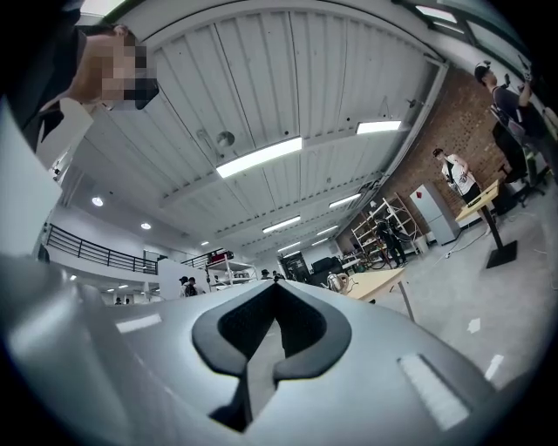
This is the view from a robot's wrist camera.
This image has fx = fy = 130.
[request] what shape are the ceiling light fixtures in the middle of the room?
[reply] They are long, thin rectangles.
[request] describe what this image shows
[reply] A fisheye view from a gripper camera of a large workshop-like room with a white ribbed ceiling, strip lights, a brick wall, tables, shelving and several people around.
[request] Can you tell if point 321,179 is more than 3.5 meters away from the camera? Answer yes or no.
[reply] No
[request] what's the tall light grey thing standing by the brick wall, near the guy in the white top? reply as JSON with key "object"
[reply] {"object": "refrigerator"}
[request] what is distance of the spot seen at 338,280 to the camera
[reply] It's roughly 0.75 meters from the lens.
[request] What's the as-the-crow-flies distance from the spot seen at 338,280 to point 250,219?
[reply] Roughly 2.11 meters.
